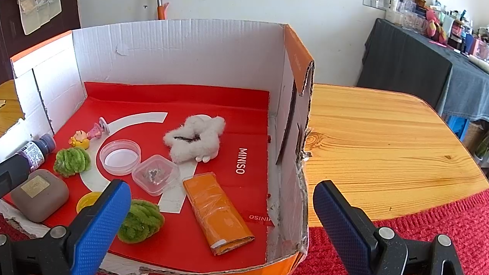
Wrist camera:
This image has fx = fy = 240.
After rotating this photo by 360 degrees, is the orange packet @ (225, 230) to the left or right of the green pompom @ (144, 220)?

right

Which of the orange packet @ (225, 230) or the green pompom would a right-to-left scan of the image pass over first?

the orange packet

